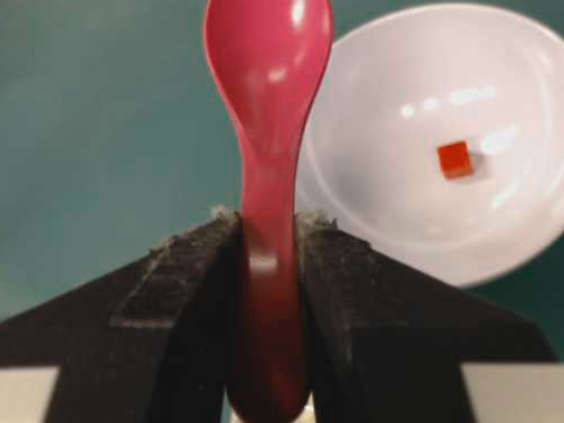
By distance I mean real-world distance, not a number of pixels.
The Euclidean distance from pixel (x=81, y=191) to pixel (x=272, y=57) measures 337 millimetres.
Looking at pixel (x=272, y=57) and pixel (x=536, y=40), the one further back is pixel (x=536, y=40).
Pixel (x=463, y=238) appears at a camera distance of 365 millimetres.
The 3D distance between pixel (x=135, y=75) and pixel (x=463, y=238) comes to 268 millimetres.
distance from pixel (x=536, y=40) to pixel (x=259, y=131) is roughly 235 millimetres
From the camera's viewpoint, the closer of pixel (x=81, y=191) and pixel (x=27, y=63) is pixel (x=81, y=191).
